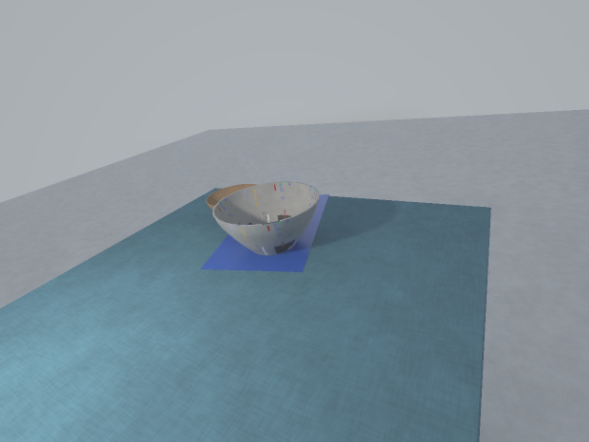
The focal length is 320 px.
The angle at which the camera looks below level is 26°.
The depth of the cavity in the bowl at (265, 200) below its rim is 3.6 inches.
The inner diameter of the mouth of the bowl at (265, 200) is 8.1 inches.
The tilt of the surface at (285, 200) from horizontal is 60°.
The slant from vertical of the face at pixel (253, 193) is 22°.
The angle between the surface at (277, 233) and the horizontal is 63°.
